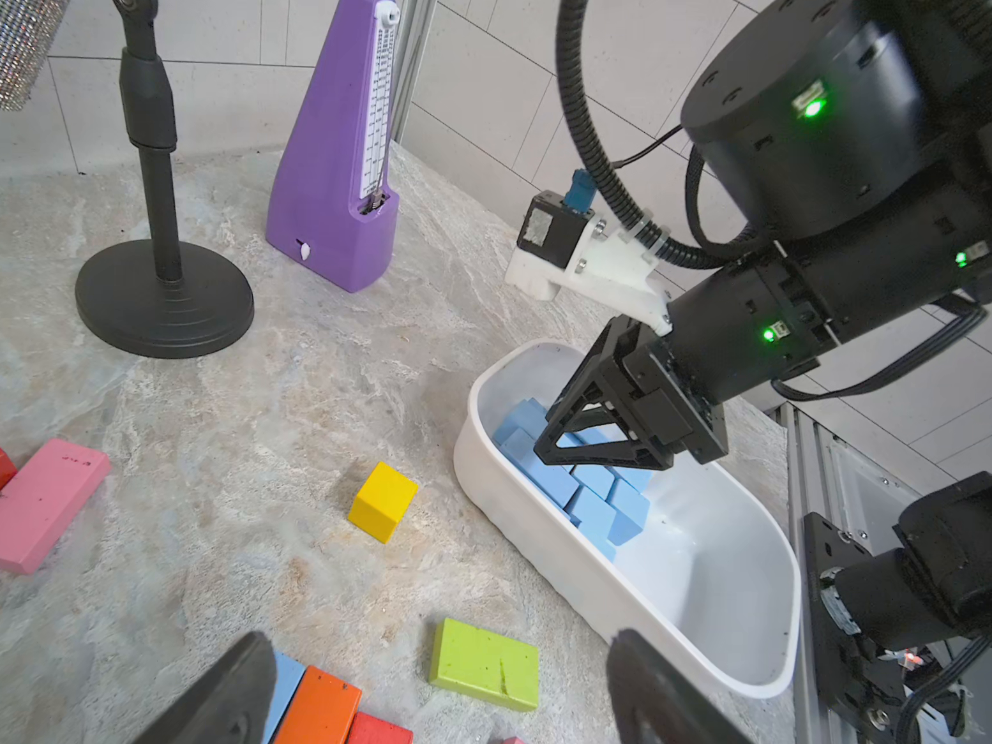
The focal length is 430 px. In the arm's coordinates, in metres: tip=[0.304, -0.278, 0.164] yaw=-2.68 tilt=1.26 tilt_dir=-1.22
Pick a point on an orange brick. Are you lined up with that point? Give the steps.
Orange brick: pixel (315, 718)
Going straight down, the gripper lands at: (342, 743)
Gap right in the image ≈ -0.013 m
Gap up in the image ≈ 0.008 m
Image right, in the arm's axes = (cos(yaw), sin(yaw)) = (cos(-2.68), sin(-2.68)) = (-0.895, -0.445)
Image up, in the arm's axes = (-sin(yaw), cos(yaw)) = (0.445, -0.895)
Move = gap right × image right + gap up × image up = -0.013 × (-0.895, -0.445) + 0.008 × (0.445, -0.895) = (0.015, -0.001) m
New position = tip + move = (0.304, -0.278) + (0.015, -0.001) = (0.319, -0.279) m
Distance to move = √(0.015² + (-0.001)²) = 0.015 m
Lined up (within 0.02 m)? 0.015 < 0.02, so yes
